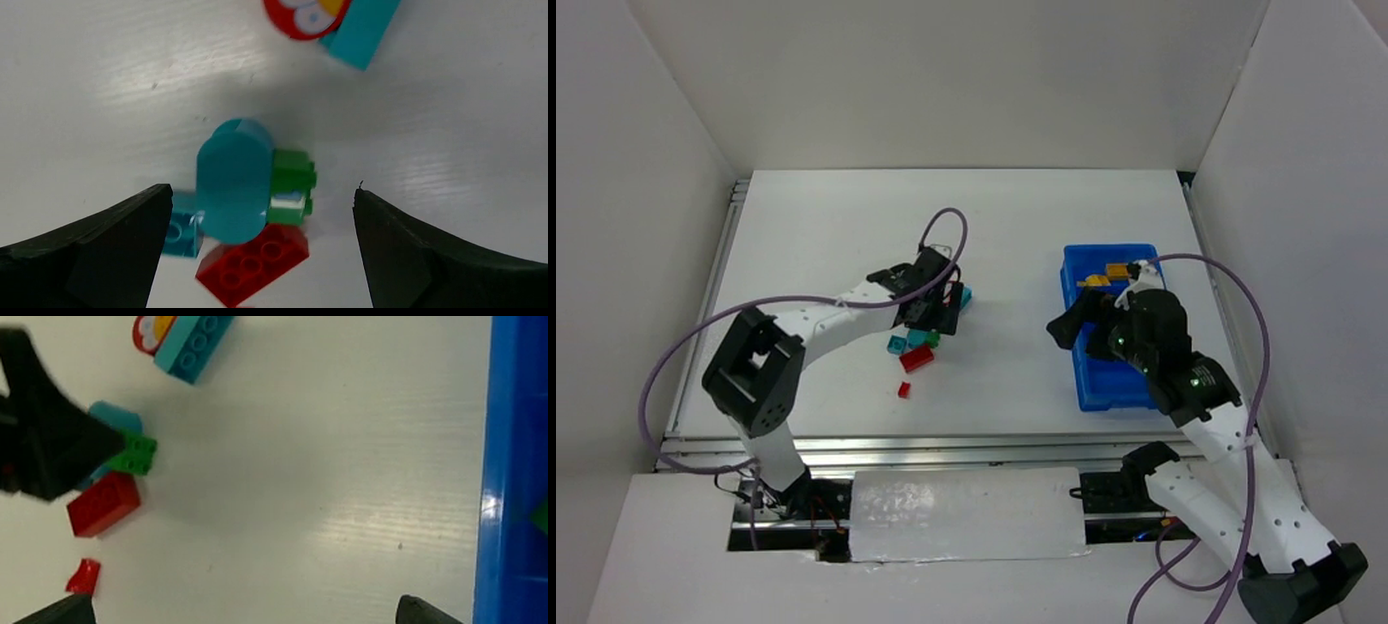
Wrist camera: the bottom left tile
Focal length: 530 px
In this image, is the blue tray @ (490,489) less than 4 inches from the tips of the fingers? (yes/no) no
